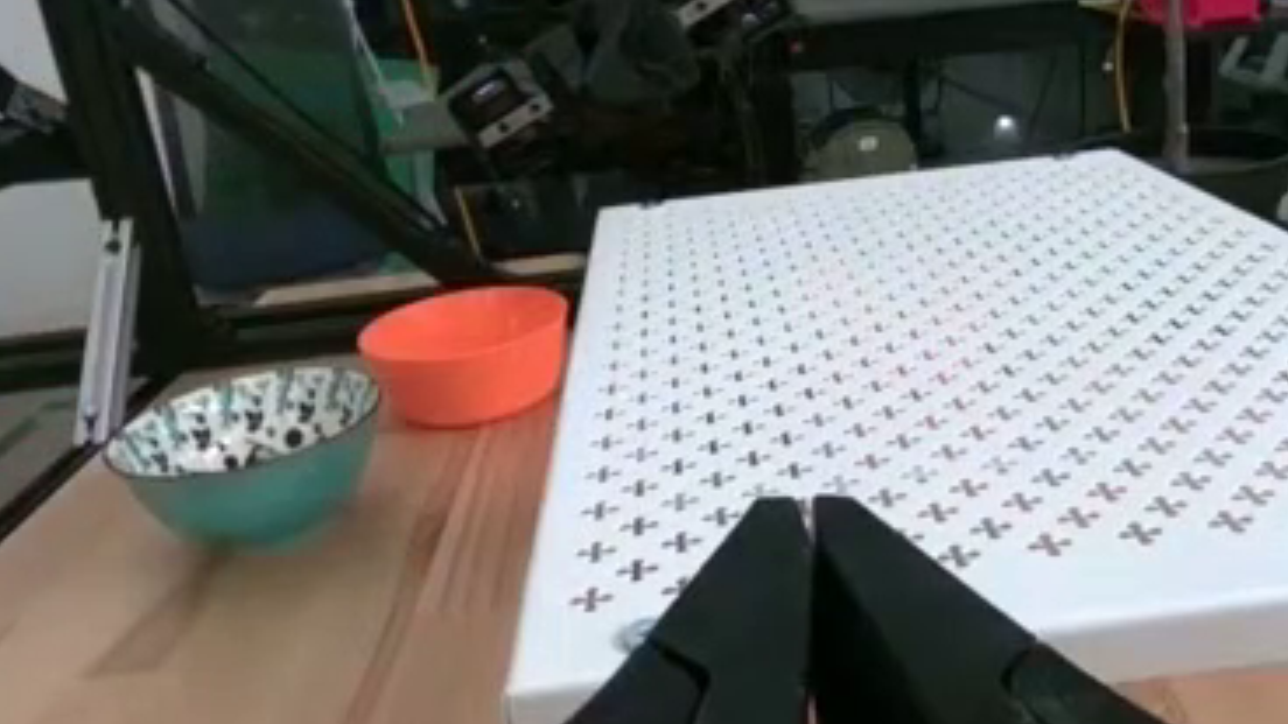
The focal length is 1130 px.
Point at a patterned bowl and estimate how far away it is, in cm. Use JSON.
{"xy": [285, 414], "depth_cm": 57.9}
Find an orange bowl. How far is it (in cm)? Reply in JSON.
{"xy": [463, 386], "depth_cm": 61.7}
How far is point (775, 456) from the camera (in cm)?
24.4
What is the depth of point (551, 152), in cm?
60.4
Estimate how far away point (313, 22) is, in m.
2.44
